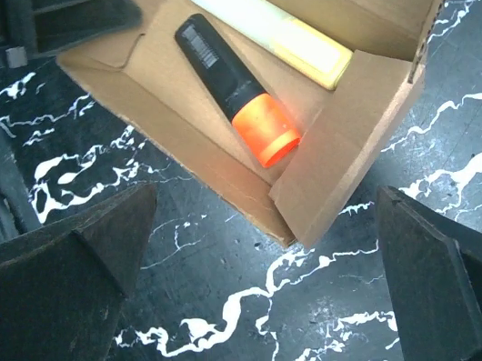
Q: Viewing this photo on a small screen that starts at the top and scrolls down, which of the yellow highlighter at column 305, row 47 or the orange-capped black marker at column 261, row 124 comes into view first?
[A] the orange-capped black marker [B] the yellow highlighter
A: [B] the yellow highlighter
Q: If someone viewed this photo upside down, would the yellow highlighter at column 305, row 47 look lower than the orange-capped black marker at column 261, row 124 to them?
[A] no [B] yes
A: [B] yes
